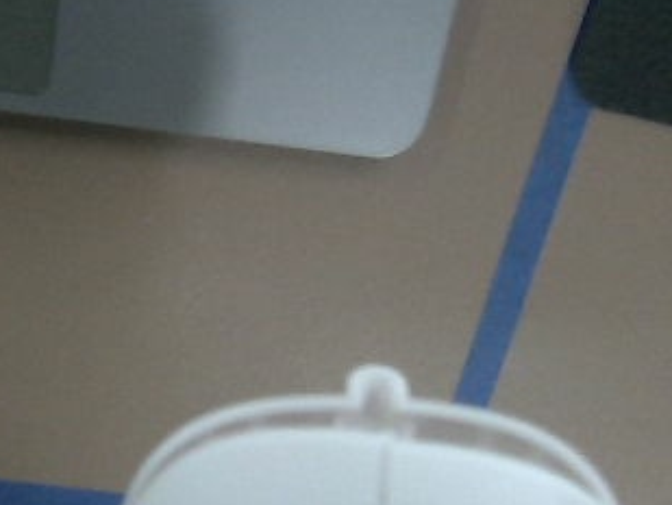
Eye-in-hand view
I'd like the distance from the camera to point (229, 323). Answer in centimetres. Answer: ~25.5 cm
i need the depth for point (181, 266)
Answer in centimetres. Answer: ~24.7 cm
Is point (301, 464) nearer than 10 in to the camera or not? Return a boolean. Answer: true
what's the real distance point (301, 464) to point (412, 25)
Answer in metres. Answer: ~0.123 m
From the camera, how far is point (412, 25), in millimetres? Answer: ~232 mm
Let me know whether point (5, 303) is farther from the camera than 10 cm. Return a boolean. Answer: true
